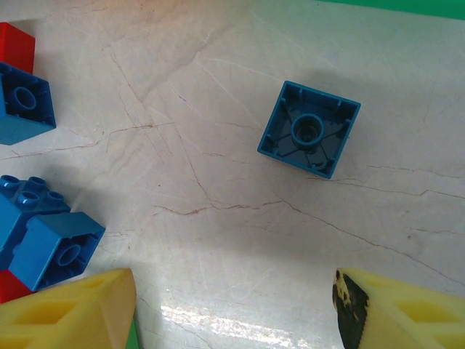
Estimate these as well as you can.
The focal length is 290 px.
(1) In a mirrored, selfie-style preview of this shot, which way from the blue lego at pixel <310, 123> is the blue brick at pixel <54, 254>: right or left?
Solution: right
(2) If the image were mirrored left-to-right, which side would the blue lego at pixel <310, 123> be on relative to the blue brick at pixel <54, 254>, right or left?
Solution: left
